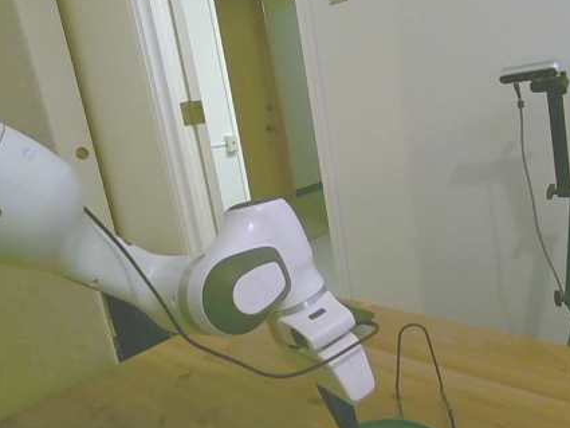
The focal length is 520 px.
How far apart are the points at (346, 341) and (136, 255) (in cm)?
26.0
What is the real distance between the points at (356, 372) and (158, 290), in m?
0.245
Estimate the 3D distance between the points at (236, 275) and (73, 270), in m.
0.164
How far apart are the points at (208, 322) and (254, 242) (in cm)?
10.1
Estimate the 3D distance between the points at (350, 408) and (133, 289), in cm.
31.8
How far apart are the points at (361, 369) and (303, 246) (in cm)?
16.1
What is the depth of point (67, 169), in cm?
44.5
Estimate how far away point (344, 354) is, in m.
0.600
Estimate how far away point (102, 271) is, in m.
0.559
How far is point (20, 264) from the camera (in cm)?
44.0
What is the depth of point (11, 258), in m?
0.424
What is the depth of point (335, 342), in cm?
60.8
